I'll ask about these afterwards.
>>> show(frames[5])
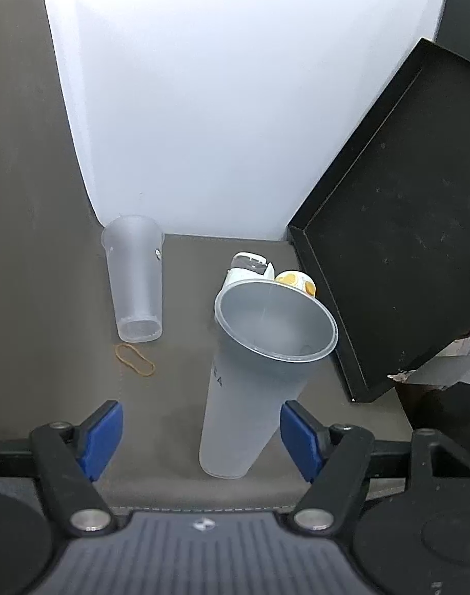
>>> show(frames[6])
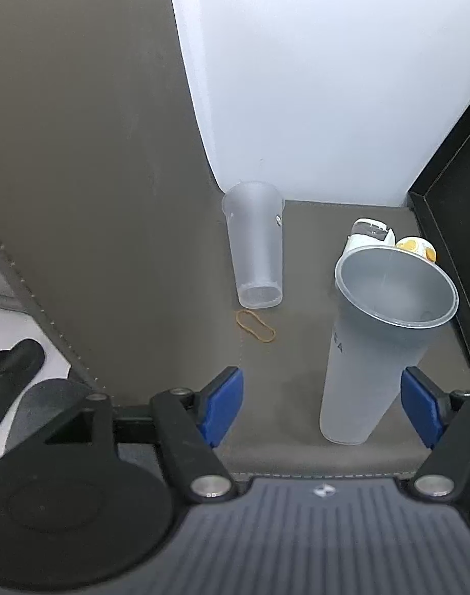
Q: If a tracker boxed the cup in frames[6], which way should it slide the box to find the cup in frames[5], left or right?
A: left
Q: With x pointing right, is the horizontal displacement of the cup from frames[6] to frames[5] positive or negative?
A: negative
